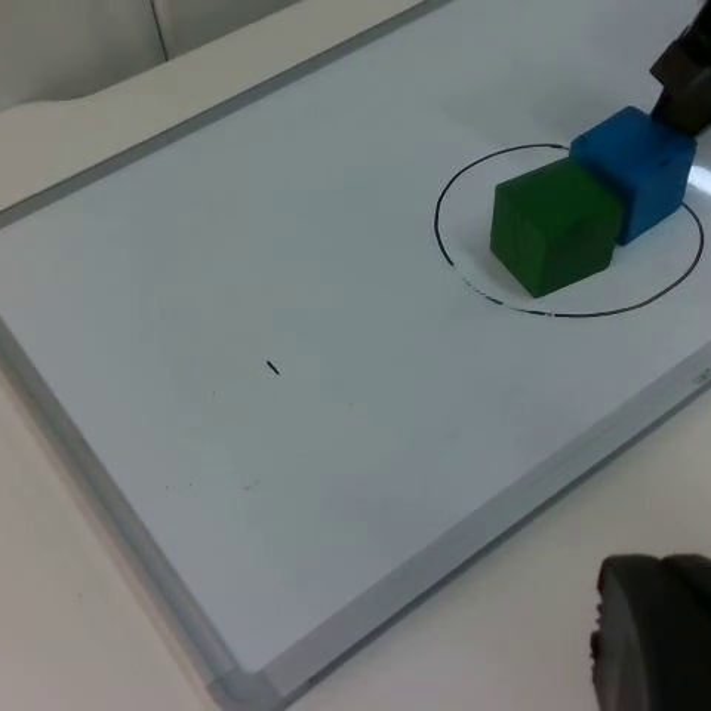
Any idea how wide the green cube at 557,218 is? 7 cm
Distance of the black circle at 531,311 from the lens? 51 cm
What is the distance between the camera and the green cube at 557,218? 49 cm
